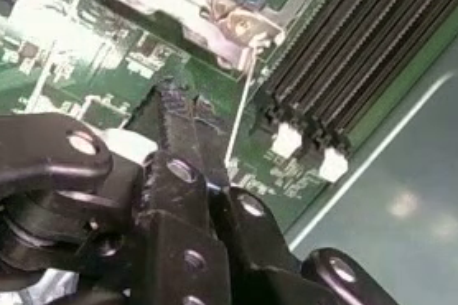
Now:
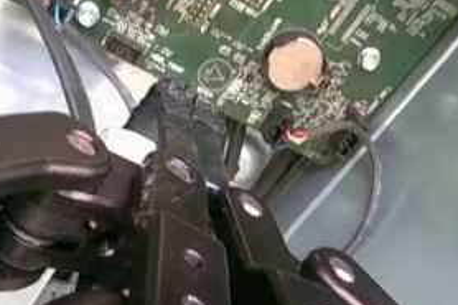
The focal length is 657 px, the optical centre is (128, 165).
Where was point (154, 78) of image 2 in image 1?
hidden
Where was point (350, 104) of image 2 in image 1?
hidden
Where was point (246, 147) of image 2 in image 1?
hidden
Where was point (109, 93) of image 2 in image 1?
hidden
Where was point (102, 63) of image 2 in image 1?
hidden
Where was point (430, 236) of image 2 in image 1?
out of view
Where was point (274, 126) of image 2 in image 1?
hidden
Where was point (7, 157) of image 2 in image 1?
on the gripper
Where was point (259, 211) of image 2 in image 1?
on the gripper
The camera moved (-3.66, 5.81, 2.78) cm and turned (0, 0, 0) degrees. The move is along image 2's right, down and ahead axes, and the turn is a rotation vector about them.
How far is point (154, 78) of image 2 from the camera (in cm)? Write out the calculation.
In image 1: hidden, so can't triangulate
Depth by eye ≈ 24.9 cm
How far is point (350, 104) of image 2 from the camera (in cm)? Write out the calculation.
In image 1: hidden, so can't triangulate
Depth by eye ≈ 24.2 cm
